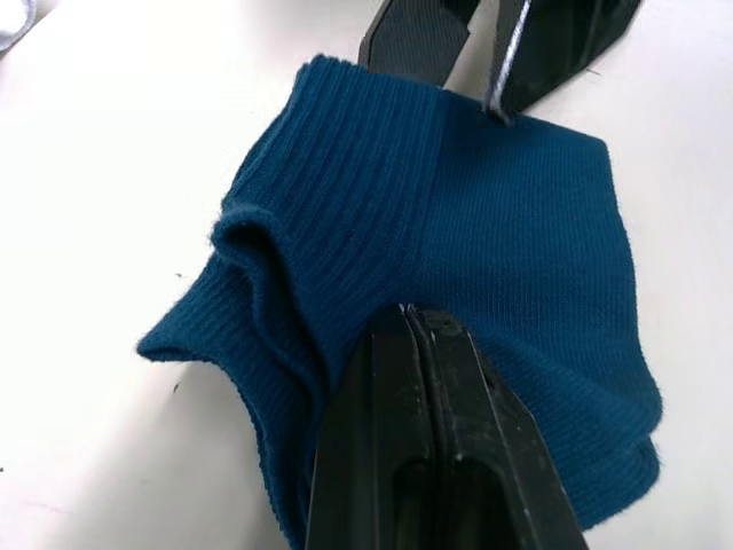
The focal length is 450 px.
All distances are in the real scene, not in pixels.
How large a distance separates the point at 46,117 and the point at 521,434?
17.5 cm

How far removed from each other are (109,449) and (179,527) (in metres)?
0.024

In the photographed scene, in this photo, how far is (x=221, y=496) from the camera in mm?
93

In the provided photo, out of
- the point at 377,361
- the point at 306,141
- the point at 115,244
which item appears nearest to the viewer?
the point at 377,361

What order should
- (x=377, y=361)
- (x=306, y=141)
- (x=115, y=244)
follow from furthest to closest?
(x=115, y=244)
(x=306, y=141)
(x=377, y=361)

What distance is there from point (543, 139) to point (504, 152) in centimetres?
1.3

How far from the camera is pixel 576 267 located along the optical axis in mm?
104

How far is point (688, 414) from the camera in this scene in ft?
0.332

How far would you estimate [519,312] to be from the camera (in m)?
0.098

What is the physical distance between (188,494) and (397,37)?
130 mm

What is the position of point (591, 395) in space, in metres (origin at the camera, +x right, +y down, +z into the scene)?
(0.041, 0.023, 0.084)

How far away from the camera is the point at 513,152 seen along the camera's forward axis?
116mm

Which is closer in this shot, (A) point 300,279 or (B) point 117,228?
(A) point 300,279

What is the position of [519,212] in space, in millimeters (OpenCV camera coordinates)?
(36, -15, 109)

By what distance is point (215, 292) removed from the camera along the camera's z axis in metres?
0.077

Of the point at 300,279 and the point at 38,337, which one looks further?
the point at 38,337

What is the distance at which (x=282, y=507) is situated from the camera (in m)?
0.078

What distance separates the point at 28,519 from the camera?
0.093 m

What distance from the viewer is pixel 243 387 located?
0.235 feet

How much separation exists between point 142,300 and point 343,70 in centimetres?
7.6

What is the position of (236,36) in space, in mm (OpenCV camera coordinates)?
(-50, -89, 170)

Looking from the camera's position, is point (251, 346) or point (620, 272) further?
point (620, 272)

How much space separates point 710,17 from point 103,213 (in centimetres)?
22.2
